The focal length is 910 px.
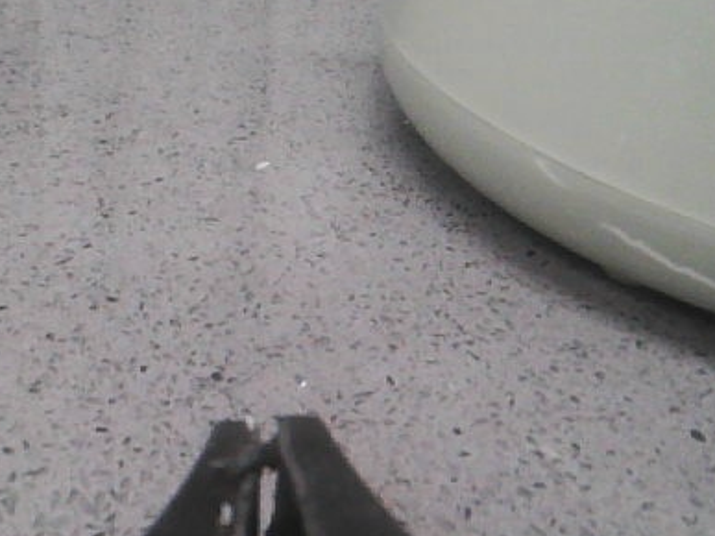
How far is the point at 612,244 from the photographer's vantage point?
0.230 metres

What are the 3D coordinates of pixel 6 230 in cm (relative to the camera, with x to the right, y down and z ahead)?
(-9.0, -1.0, 22.7)

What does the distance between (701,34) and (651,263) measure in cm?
5.6

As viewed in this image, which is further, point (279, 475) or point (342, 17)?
point (342, 17)

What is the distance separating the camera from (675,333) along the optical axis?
0.799 ft

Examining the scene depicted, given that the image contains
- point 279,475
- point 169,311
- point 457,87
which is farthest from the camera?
point 457,87

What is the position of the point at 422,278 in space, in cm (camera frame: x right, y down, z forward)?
(1.7, 0.3, 24.5)

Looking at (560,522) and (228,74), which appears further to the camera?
(228,74)

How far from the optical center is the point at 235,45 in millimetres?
360

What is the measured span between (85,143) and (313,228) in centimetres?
7.7

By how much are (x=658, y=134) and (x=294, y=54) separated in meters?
0.188

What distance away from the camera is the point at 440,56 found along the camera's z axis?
9.81 inches

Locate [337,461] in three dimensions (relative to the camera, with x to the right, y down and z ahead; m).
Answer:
(-0.002, 0.021, 0.101)

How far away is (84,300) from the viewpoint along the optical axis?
210 millimetres

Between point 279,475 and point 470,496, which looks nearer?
point 279,475

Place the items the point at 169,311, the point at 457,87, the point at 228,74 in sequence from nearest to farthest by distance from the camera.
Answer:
the point at 169,311 → the point at 457,87 → the point at 228,74

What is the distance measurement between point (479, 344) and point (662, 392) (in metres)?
0.043

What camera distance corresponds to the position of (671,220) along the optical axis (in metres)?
0.214

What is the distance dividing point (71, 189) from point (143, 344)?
0.069 metres

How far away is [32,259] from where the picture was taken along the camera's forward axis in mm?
219

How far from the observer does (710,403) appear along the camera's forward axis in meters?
0.223

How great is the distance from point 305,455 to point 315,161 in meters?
0.195

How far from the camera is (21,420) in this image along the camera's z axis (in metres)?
0.176
